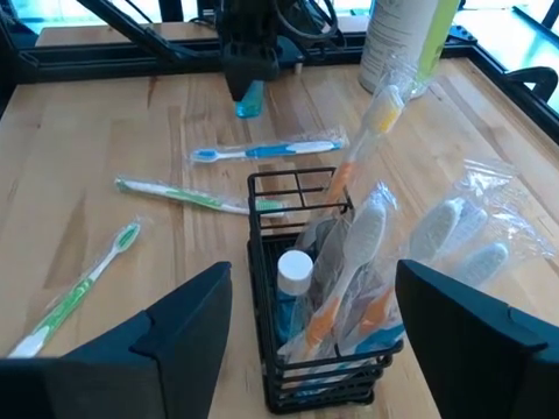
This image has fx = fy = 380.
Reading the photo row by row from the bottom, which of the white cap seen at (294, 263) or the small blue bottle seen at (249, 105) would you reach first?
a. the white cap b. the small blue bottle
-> a. the white cap
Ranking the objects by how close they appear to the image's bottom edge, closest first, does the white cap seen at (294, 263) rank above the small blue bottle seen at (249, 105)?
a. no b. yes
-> b. yes
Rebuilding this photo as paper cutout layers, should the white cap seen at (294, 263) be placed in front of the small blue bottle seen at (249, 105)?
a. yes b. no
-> a. yes
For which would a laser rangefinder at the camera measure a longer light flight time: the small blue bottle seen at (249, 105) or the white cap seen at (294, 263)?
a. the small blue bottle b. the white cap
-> a. the small blue bottle
